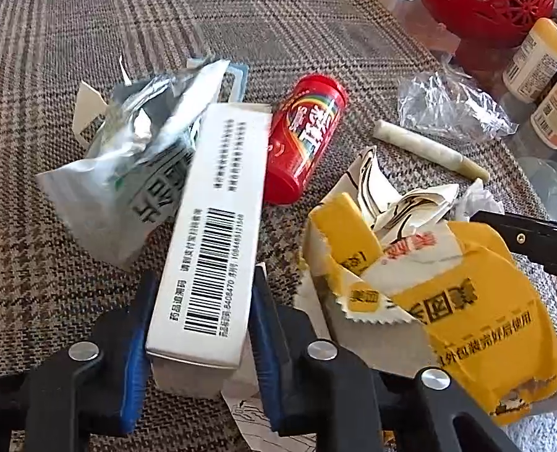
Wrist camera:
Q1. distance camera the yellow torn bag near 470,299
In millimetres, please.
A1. 118 millimetres

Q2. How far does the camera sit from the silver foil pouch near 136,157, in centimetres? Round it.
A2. 11 centimetres

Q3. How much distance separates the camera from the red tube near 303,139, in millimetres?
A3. 195 millimetres

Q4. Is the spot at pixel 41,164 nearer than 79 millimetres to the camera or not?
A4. no

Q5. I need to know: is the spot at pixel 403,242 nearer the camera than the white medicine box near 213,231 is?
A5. no

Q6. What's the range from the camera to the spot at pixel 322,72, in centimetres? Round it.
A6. 28 centimetres

